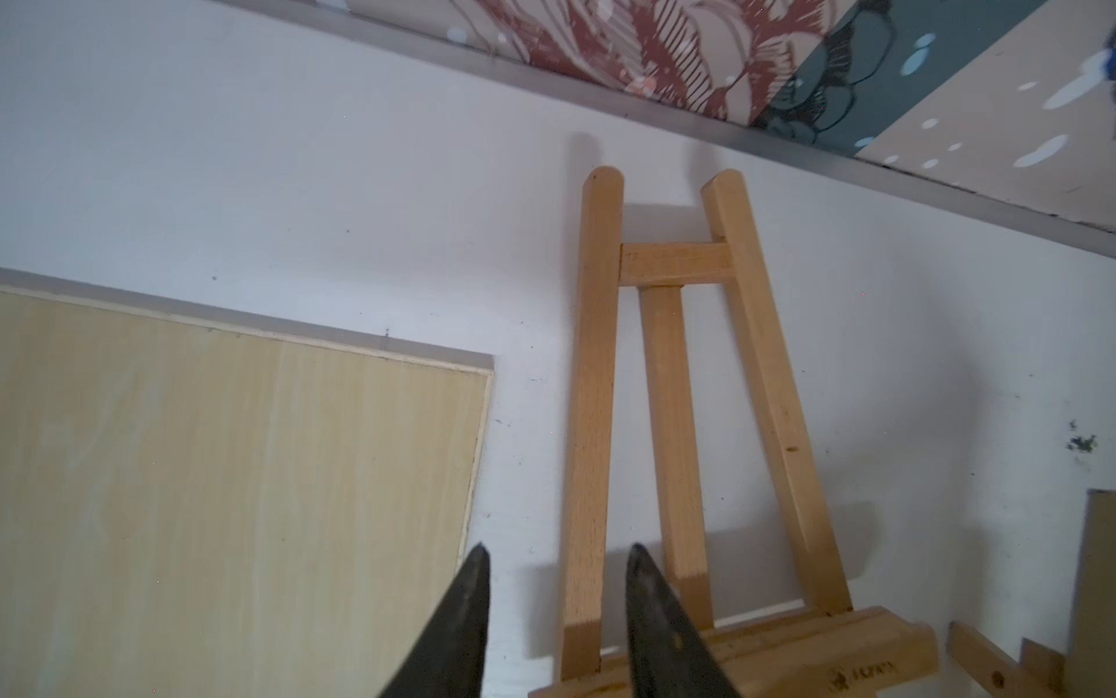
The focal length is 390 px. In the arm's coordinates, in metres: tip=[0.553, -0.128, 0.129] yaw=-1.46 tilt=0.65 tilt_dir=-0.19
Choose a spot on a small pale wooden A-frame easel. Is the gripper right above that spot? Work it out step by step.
Small pale wooden A-frame easel: at (669, 422)
Going straight down, the gripper lands at: (508, 479)
Gap right in the image: about 0.084 m
Gap up in the image: about 0.027 m
Image right, in the arm's axes = (cos(yaw), sin(yaw)) = (cos(-1.46), sin(-1.46)) = (0.111, -0.994)
Image up, in the arm's axes = (-sin(yaw), cos(yaw)) = (0.994, 0.111)
Move = gap right * image right + gap up * image up = 0.084 * (0.111, -0.994) + 0.027 * (0.994, 0.111) = (0.036, -0.080) m
New position = tip + move = (0.553, -0.128) + (0.036, -0.080) = (0.589, -0.208) m
Length of the move = sqrt(0.036^2 + (-0.080)^2) = 0.088 m
Lined up (within 0.02 m)? 0.088 >= 0.02, so no
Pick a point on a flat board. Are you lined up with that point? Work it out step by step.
Flat board: at (242, 484)
Going straight down, the gripper lands at: (508, 479)
Gap right in the image: about -0.120 m
Gap up in the image: about 0.002 m
Image right, in the arm's axes = (cos(yaw), sin(yaw)) = (cos(-1.46), sin(-1.46)) = (0.111, -0.994)
Image up, in the arm's axes = (-sin(yaw), cos(yaw)) = (0.994, 0.111)
Move = gap right * image right + gap up * image up = -0.120 * (0.111, -0.994) + 0.002 * (0.994, 0.111) = (-0.011, 0.120) m
New position = tip + move = (0.553, -0.128) + (-0.011, 0.120) = (0.542, -0.008) m
Length of the move = sqrt((-0.011)^2 + 0.120^2) = 0.121 m
Lined up (within 0.02 m)? 0.121 >= 0.02, so no
